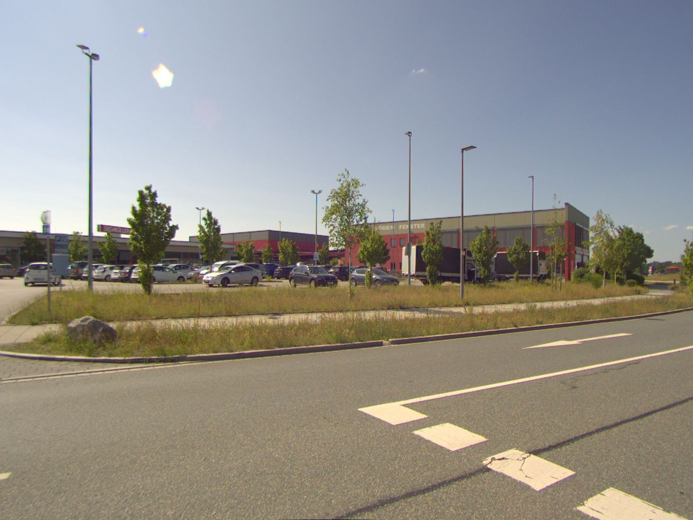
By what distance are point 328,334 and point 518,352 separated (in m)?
3.81

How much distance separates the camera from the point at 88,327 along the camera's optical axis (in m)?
7.92

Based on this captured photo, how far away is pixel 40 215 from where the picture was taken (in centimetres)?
1142

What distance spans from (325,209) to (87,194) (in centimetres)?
1051

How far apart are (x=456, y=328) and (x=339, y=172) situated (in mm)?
9389

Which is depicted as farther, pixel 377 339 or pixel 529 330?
pixel 529 330

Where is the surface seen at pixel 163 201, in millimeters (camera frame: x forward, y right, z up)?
(19622, -8577, 2634)

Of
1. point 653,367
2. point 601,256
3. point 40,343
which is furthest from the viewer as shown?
point 601,256

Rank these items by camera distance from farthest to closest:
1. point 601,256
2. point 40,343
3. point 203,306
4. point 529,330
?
point 601,256 > point 203,306 > point 529,330 > point 40,343

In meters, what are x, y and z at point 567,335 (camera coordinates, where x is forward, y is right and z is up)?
(10.69, 5.43, -1.79)

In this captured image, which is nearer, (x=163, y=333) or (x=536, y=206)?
(x=163, y=333)

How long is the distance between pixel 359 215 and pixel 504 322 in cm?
785

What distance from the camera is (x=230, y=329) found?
975 centimetres

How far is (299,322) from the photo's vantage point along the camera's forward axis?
10.9m

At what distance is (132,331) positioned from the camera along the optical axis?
7.89m

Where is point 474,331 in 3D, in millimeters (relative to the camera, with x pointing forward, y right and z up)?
(11310, 3336, -1809)

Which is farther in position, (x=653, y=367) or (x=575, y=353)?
(x=575, y=353)

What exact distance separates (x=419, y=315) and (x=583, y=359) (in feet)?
21.7

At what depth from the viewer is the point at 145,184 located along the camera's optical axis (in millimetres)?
19218

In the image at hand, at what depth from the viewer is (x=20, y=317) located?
10.9 metres

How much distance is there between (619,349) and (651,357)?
81 centimetres

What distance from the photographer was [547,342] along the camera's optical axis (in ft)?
30.7

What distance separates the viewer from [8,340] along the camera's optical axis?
8.03 metres
